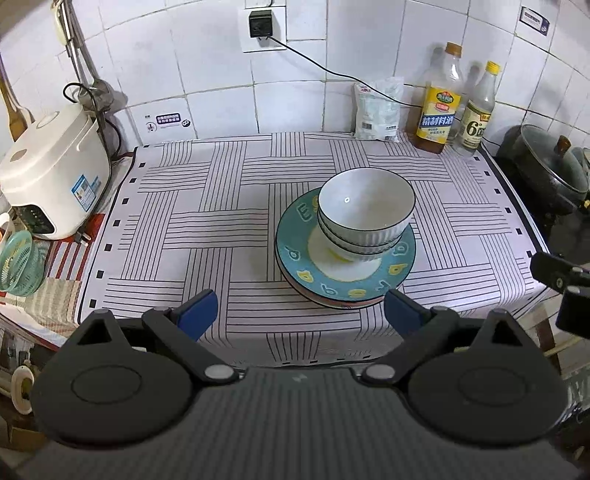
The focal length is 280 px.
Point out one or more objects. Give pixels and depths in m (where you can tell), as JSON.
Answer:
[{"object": "teal plate", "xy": [295, 240], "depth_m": 0.393}, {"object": "green basket", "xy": [18, 262]}, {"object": "white rice cooker", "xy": [52, 181]}, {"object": "salt bag", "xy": [376, 111], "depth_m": 0.524}]

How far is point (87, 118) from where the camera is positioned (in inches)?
16.05

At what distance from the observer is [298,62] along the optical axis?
0.481 meters

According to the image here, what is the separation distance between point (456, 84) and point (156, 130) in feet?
2.204

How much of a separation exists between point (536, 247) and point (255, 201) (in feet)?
1.884

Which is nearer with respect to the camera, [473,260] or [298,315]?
[298,315]

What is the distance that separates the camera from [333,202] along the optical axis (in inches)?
13.69

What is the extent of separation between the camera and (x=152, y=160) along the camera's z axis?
0.562 meters

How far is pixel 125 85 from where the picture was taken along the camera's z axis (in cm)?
45.8

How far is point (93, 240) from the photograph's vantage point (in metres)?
0.437

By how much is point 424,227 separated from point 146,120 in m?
0.634

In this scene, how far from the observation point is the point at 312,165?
0.541 m

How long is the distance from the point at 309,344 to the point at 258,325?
0.077 metres

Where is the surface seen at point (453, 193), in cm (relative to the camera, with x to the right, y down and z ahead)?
(30.9, -7.6, 50.2)

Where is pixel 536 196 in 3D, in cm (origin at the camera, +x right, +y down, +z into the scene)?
(56.5, -8.3, 48.3)

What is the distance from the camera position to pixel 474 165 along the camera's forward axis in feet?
1.846

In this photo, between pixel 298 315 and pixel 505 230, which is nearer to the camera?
pixel 298 315

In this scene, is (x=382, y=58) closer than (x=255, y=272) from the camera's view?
No
